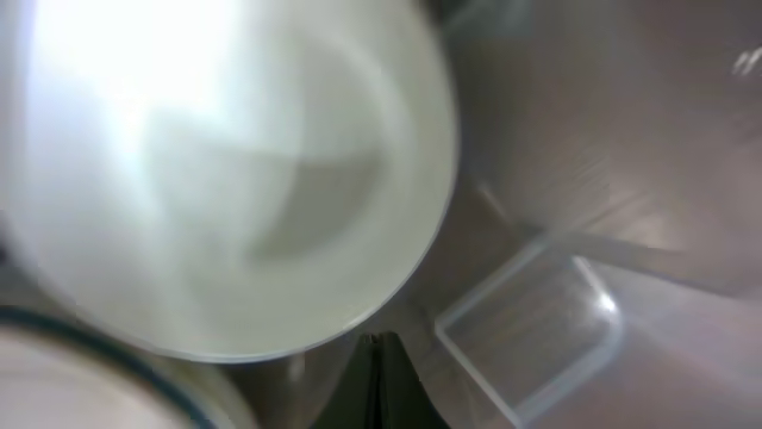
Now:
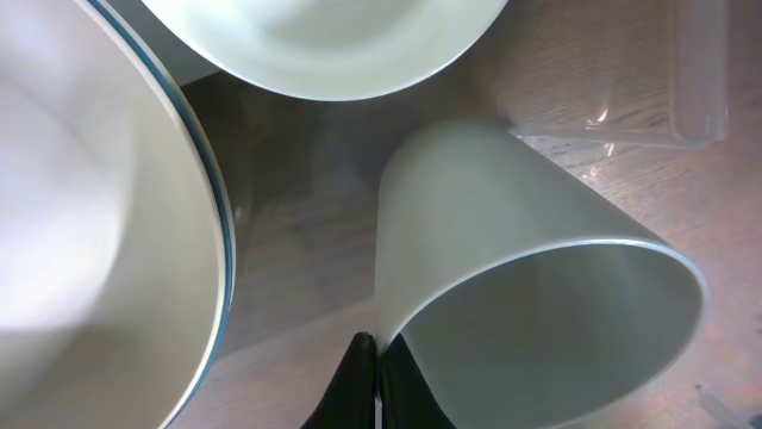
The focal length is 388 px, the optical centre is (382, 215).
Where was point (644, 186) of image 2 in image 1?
[734, 232]
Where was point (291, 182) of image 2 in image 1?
[325, 361]
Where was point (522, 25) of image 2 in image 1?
[506, 131]
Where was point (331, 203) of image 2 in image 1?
hidden
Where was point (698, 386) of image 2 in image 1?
out of view
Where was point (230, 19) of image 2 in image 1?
[209, 268]
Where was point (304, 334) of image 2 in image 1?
out of view
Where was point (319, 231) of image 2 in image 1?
hidden
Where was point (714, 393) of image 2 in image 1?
out of view
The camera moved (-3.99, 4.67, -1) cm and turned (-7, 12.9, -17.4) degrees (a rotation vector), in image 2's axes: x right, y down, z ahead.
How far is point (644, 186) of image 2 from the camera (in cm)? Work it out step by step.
Same point in image 1: (734, 232)
Lens distortion: small
With the camera's turn undone = (734, 232) rotated by (7, -12.9, 17.4) degrees = (588, 262)
Disparity in y = 262 − 186 = 76 px
Pixels from centre = 262 − 215 = 47 px
Depth = (focal length × move down − pixels from centre × move ahead) / disparity = (388 × 4.67 − 47 × (-1)) / 76 = (1811.96 − (-47)) / 76 = 1858.96 / 76 = 24.5 cm
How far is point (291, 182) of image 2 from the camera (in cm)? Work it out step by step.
Same point in image 1: (325, 361)
Lens distortion: small
With the camera's turn undone = (325, 361) rotated by (7, -12.9, 17.4) degrees = (199, 280)
Disparity in y = 280 − 182 = 98 px
Pixels from centre = 280 − 215 = 65 px
Depth = (focal length × move down − pixels from centre × move ahead) / disparity = (388 × 4.67 − 65 × (-1)) / 98 = (1811.96 − (-65)) / 98 = 1876.96 / 98 = 19.2 cm
